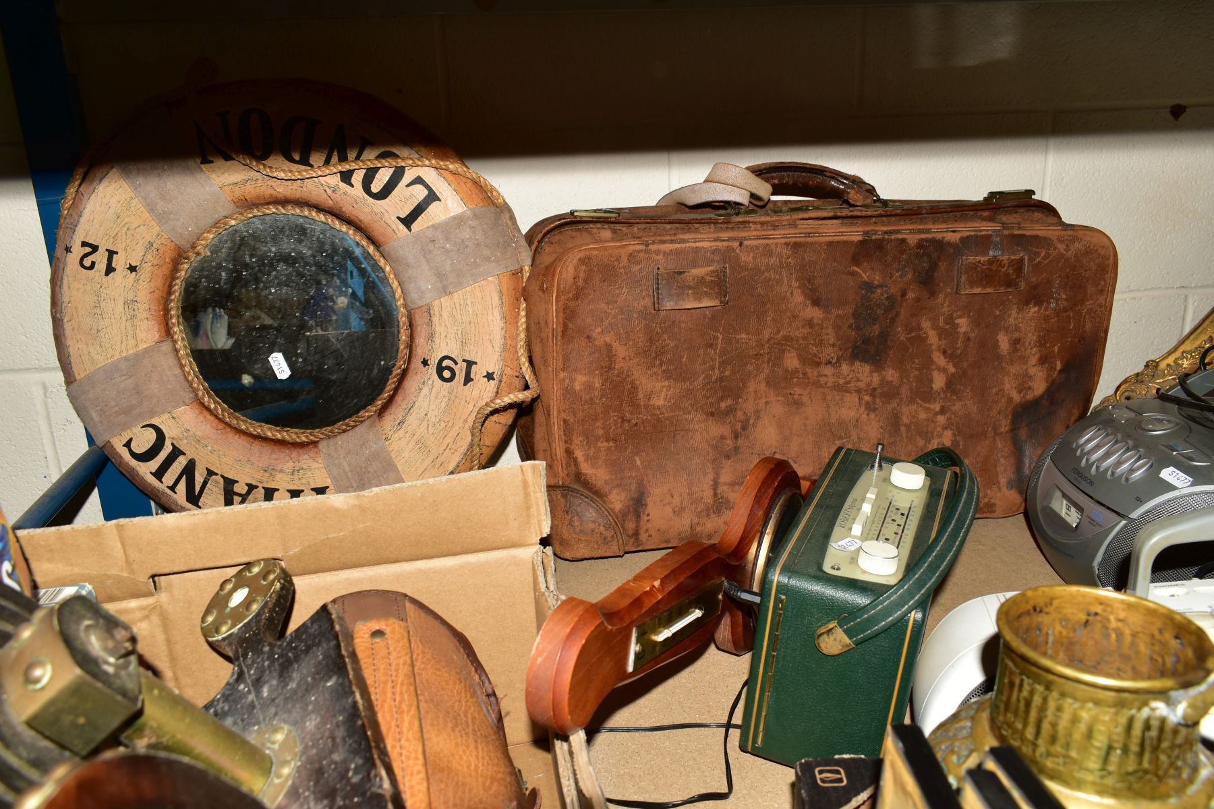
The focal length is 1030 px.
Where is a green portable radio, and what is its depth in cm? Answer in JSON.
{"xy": [852, 603], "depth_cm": 77.4}
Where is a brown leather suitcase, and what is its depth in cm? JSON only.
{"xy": [796, 342], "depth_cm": 107.4}
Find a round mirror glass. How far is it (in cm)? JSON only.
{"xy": [291, 320], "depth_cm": 106.1}
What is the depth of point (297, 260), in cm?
105.3
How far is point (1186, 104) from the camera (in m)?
1.326
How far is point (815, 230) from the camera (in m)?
1.045
